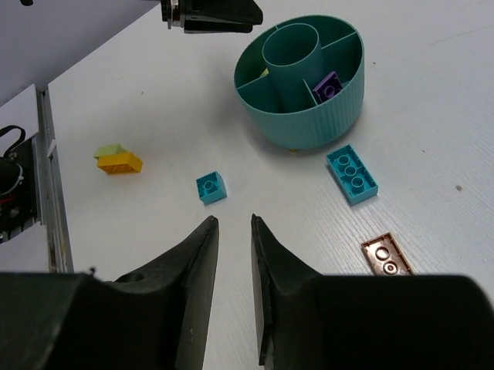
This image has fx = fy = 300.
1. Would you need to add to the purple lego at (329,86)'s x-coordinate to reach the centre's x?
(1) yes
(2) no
2
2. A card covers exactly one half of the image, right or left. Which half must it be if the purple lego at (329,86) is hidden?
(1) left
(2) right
2
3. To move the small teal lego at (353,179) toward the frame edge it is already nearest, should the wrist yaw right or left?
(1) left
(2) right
1
